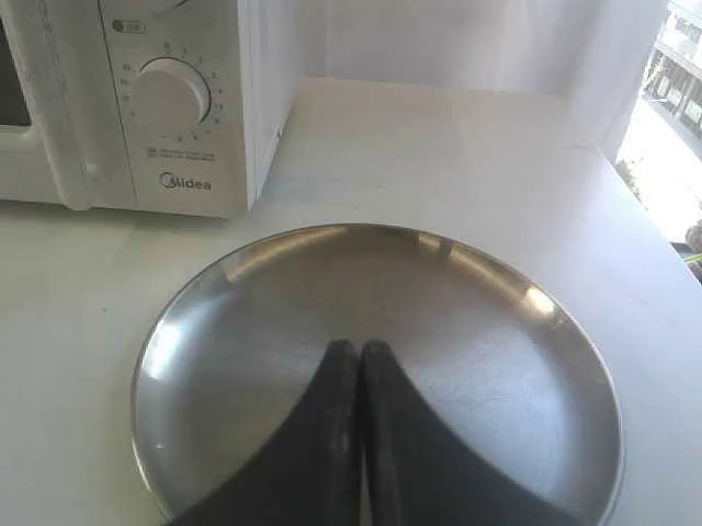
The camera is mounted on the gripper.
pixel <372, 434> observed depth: 8.2 centimeters
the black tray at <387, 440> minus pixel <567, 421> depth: no black tray in view
